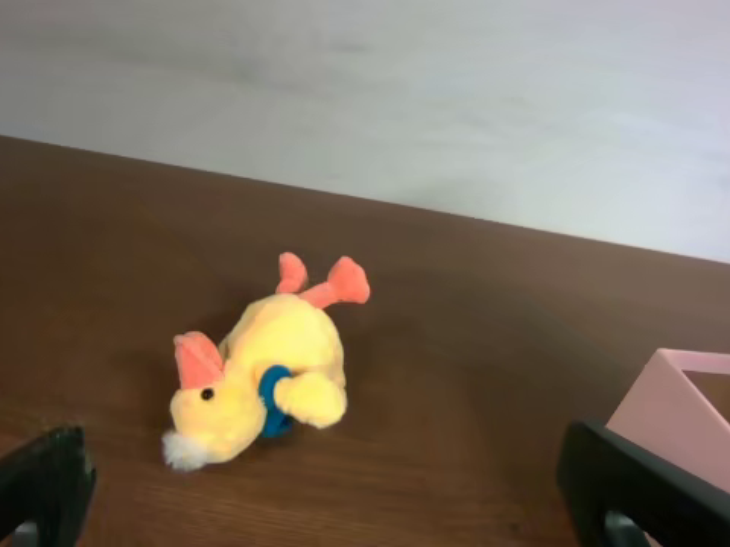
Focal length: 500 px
Please report the distance between the fingertips and the yellow plush duck. Give it in centimetres.
18.0cm
